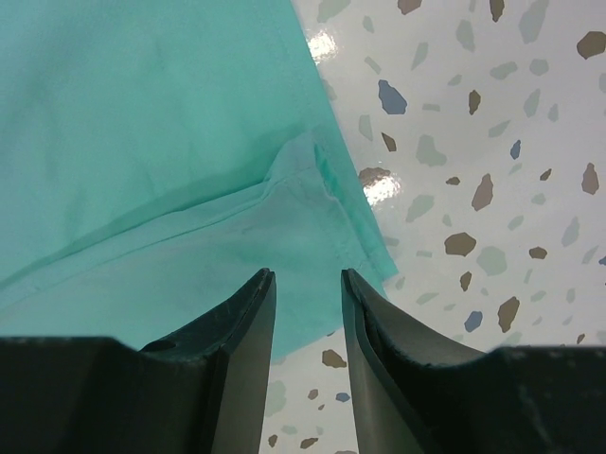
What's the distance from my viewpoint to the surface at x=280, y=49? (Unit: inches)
7.4 in

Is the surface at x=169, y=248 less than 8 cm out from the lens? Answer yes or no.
no

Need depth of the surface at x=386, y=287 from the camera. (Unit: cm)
23.4 cm

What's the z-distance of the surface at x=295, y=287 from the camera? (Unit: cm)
22.1 cm

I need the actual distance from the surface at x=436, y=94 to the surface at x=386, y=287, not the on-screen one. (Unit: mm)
117 mm

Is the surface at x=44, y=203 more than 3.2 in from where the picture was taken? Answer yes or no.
yes

